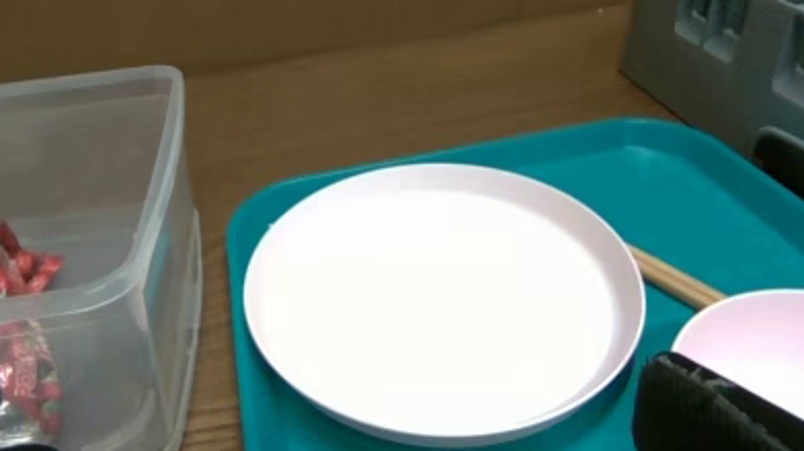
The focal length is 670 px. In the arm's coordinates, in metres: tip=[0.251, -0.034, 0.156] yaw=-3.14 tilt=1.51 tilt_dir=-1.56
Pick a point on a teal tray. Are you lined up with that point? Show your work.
Teal tray: pixel (675, 191)
Spot straight below the gripper: below the picture
Gap right in the picture ≈ 0.195 m
Gap up in the picture ≈ 0.261 m
Picture right, in the arm's axes = (cos(yaw), sin(yaw)) = (cos(-3.14), sin(-3.14)) = (-1.000, -0.002)
Picture up, in the arm's axes = (-sin(yaw), cos(yaw)) = (0.002, -1.000)
Move = gap right × picture right + gap up × picture up = 0.195 × (-1.000, -0.002) + 0.261 × (0.002, -1.000) = (-0.194, -0.261) m
Target = tip + move = (0.251, -0.034) + (-0.194, -0.261) = (0.057, -0.295) m
Distance to move = √((-0.194)² + (-0.261)²) = 0.325 m
Lined up (within 0.02 m)? 0.325 ≥ 0.02, so no
